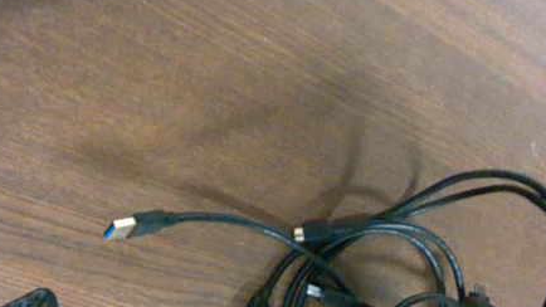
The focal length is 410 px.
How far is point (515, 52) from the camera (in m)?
0.392
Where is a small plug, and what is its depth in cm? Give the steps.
Position in the image: (145, 223)
Edges: (105, 231), (175, 217)
Size in pixels = √((175 - 105)² + (231 - 217)²) = 71 px
Actual size ≈ 4.1 cm
Distance from the camera = focal length × actual size / size in pixels = 410 × 4.1 / 71 = 23.7 cm
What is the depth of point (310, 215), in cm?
29.0
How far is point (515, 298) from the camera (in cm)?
34.7
